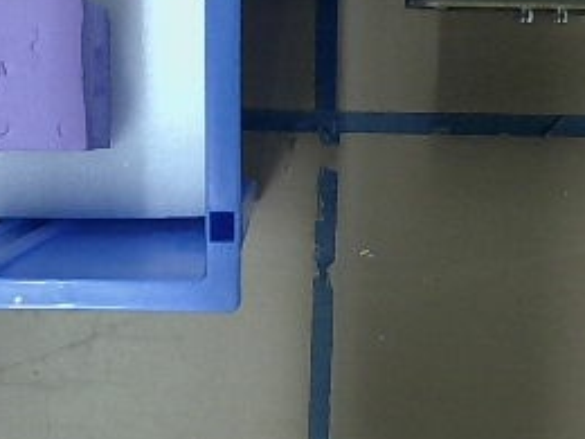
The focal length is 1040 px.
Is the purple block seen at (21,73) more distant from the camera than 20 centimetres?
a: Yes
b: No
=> a
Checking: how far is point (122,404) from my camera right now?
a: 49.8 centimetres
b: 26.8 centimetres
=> a
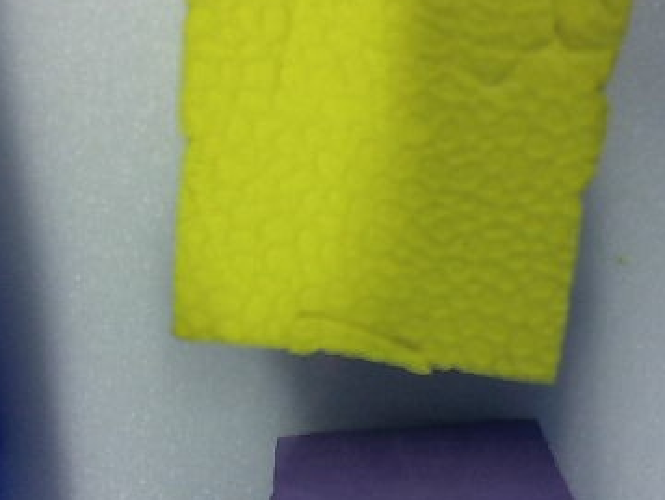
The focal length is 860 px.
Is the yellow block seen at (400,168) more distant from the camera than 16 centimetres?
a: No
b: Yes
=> a
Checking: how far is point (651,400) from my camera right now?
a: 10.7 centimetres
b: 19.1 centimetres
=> b
